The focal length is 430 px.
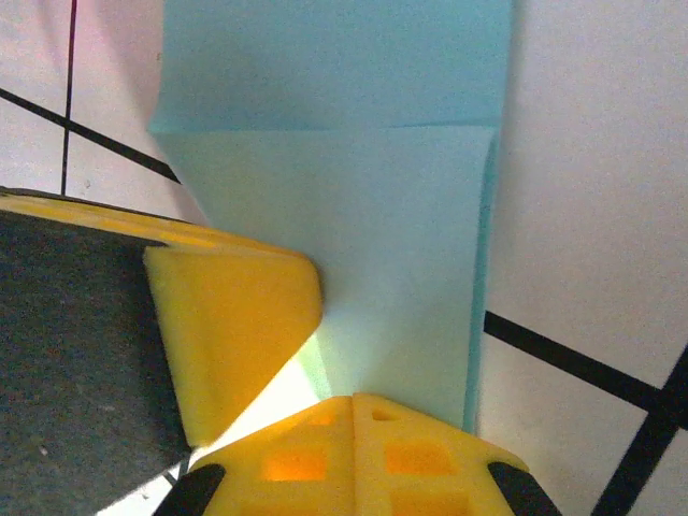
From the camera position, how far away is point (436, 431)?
73 millimetres

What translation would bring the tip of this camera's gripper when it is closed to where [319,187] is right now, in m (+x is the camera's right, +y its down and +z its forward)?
(-0.007, -0.051, 0.002)

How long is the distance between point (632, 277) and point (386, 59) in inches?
2.28

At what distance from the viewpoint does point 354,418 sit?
0.078m

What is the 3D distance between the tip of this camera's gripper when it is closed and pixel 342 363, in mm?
12

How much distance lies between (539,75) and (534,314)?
3.9 centimetres

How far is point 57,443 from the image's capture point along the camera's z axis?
0.061m

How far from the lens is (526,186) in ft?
0.231

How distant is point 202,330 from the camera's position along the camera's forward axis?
0.068 metres

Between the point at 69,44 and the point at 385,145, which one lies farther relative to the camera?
the point at 69,44

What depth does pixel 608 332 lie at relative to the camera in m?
0.065

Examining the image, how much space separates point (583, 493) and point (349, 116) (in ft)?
0.266

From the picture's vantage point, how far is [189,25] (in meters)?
0.115

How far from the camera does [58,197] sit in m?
0.103

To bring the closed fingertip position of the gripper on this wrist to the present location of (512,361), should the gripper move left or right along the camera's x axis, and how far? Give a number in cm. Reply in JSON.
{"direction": "right", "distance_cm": 2.8}

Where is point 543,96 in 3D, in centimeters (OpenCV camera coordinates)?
(3.2, -2.7, 6.7)

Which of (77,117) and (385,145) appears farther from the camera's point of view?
(77,117)

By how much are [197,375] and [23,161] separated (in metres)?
0.186

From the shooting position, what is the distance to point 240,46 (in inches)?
4.13

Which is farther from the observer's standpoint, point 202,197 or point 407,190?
point 202,197

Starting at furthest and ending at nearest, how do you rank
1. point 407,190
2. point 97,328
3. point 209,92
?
point 209,92 > point 407,190 > point 97,328

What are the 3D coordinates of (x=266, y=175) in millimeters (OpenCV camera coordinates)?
(-19, -21, 104)

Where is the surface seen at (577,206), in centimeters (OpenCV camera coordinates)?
(3.7, -0.9, 6.6)

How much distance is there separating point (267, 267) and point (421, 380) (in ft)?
0.125

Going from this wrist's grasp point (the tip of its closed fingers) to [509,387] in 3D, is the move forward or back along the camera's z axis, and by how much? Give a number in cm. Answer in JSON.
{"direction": "back", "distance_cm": 1.8}

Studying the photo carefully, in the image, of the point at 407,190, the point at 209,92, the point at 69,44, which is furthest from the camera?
the point at 69,44

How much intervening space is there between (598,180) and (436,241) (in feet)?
0.092
